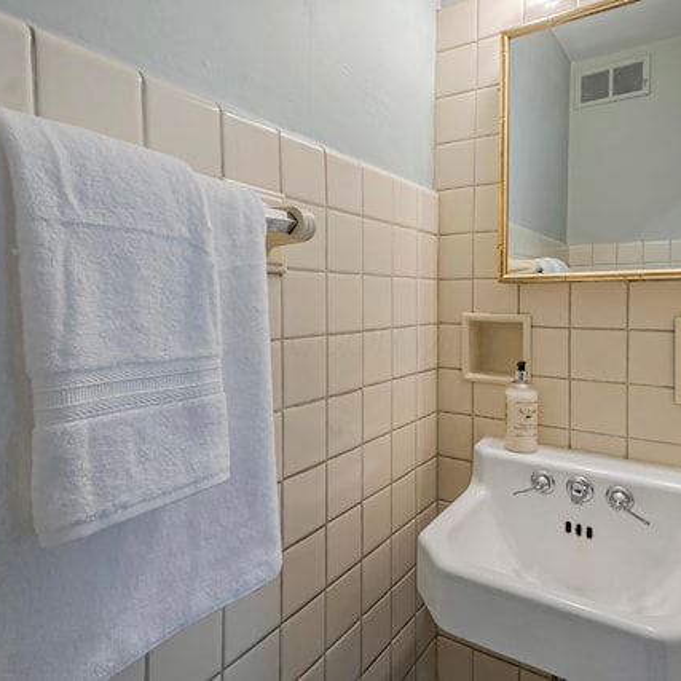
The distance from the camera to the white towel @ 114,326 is 18.4 inches.
